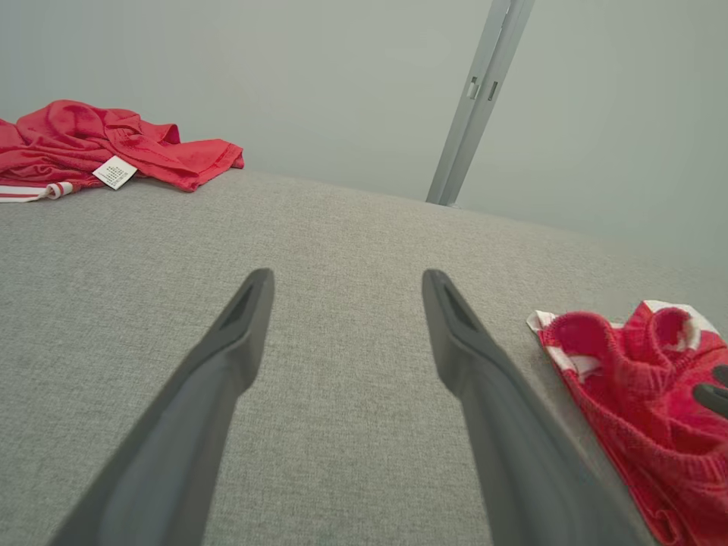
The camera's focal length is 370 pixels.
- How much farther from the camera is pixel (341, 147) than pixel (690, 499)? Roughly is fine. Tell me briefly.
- It's 56 cm farther away.
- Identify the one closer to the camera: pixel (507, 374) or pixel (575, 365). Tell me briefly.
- Pixel (507, 374), it seems.
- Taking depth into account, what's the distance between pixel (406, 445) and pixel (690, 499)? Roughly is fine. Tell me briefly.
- It's about 14 cm.
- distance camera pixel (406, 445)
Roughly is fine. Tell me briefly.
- 20 cm or so.
